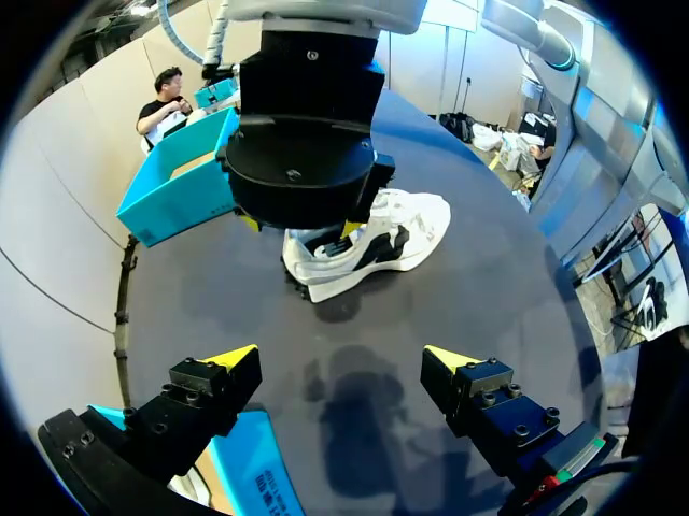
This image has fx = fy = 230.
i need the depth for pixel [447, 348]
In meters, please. 0.291
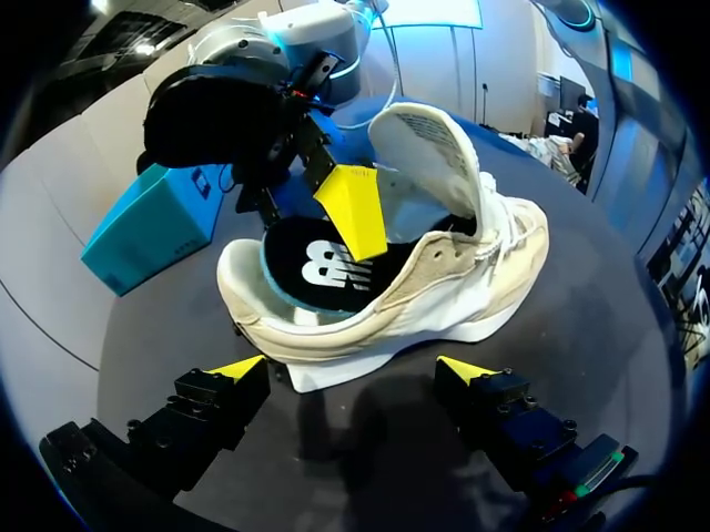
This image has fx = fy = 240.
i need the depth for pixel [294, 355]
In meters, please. 0.129
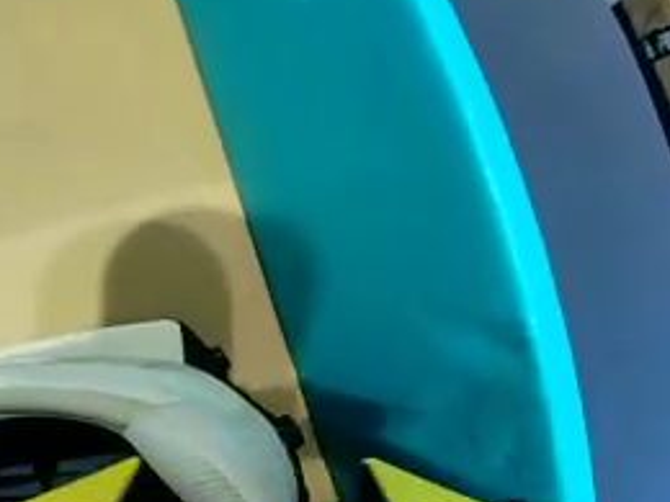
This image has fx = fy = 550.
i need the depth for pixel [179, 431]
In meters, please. 0.088
